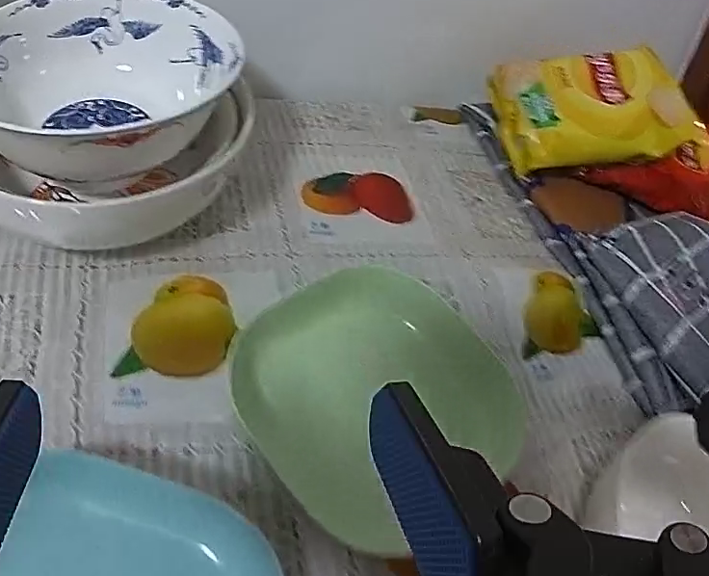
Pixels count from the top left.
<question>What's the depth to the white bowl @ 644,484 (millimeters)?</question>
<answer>273 mm</answer>
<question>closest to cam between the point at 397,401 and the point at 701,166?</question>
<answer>The point at 397,401</answer>
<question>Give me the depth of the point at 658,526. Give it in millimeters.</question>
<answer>265 mm</answer>
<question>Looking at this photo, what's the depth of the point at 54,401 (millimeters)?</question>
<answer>257 mm</answer>
